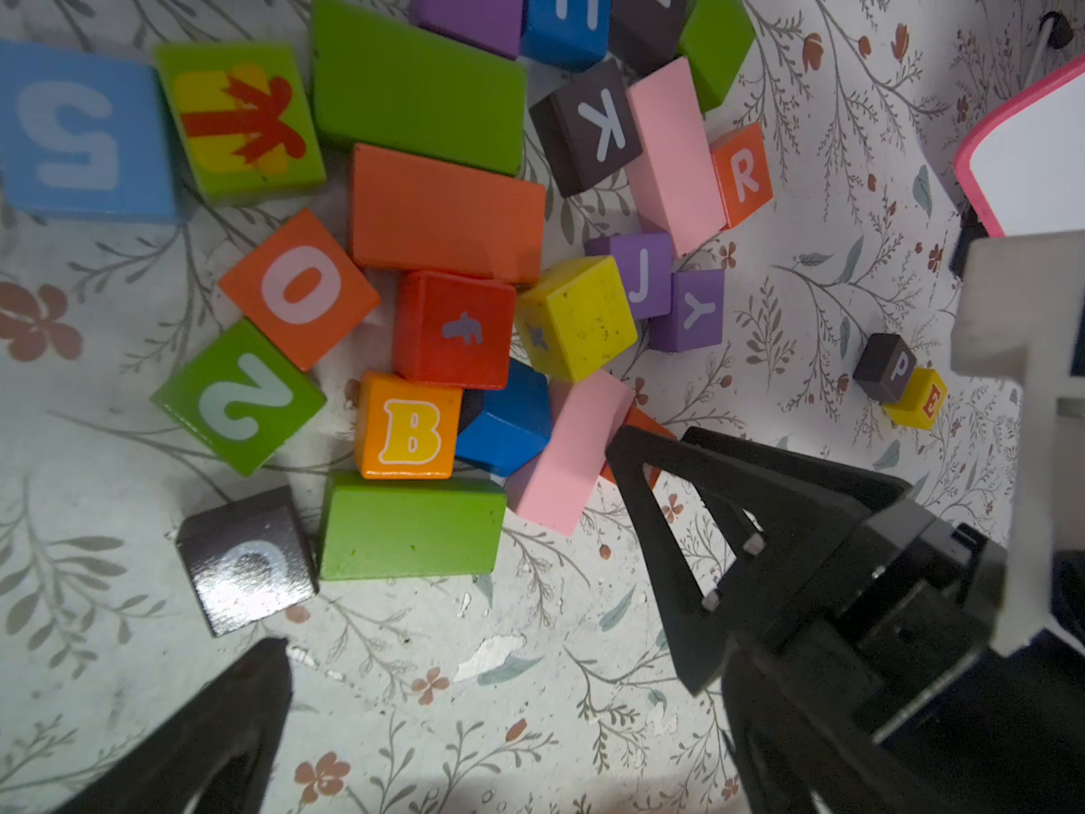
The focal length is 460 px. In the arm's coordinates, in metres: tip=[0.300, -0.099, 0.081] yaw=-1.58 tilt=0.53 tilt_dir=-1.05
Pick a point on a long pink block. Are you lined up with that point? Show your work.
Long pink block: at (550, 487)
Going straight down, the gripper lands at: (431, 529)
Offset right in the picture ~ 0.047 m
Offset up in the picture ~ 0.004 m
Picture right, in the arm's axes = (cos(yaw), sin(yaw)) = (cos(-1.58), sin(-1.58)) = (-0.009, -1.000)
Picture up, in the arm's axes = (-sin(yaw), cos(yaw)) = (1.000, -0.009)
Move = offset right * picture right + offset up * picture up = 0.047 * (-0.009, -1.000) + 0.004 * (1.000, -0.009) = (0.004, -0.047) m
New position = tip + move = (0.300, -0.099) + (0.004, -0.047) = (0.304, -0.146) m
Distance to move = sqrt(0.004**2 + (-0.047)**2) = 0.047 m
Lined up (within 0.02 m)? 0.047 >= 0.02, so no
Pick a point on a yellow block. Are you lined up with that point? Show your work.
Yellow block: at (573, 315)
Going straight down, the gripper lands at: (431, 529)
Offset right in the picture ~ 0.044 m
Offset up in the picture ~ 0.064 m
Picture right, in the arm's axes = (cos(yaw), sin(yaw)) = (cos(-1.58), sin(-1.58)) = (-0.009, -1.000)
Picture up, in the arm's axes = (-sin(yaw), cos(yaw)) = (1.000, -0.009)
Move = offset right * picture right + offset up * picture up = 0.044 * (-0.009, -1.000) + 0.064 * (1.000, -0.009) = (0.064, -0.045) m
New position = tip + move = (0.300, -0.099) + (0.064, -0.045) = (0.364, -0.144) m
Distance to move = sqrt(0.064**2 + (-0.045)**2) = 0.078 m
Lined up (within 0.02 m)? 0.078 >= 0.02, so no
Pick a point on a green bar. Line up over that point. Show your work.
Green bar: at (410, 91)
Going straight down, the gripper lands at: (431, 529)
Offset right in the picture ~ 0.000 m
Offset up in the picture ~ 0.121 m
Picture right, in the arm's axes = (cos(yaw), sin(yaw)) = (cos(-1.58), sin(-1.58)) = (-0.009, -1.000)
Picture up, in the arm's axes = (-sin(yaw), cos(yaw)) = (1.000, -0.009)
Move = offset right * picture right + offset up * picture up = 0.000 * (-0.009, -1.000) + 0.121 * (1.000, -0.009) = (0.121, -0.001) m
New position = tip + move = (0.300, -0.099) + (0.121, -0.001) = (0.421, -0.100) m
Distance to move = sqrt(0.121**2 + (-0.001)**2) = 0.121 m
Lined up already (within 0.02 m)? 0.121 >= 0.02, so no
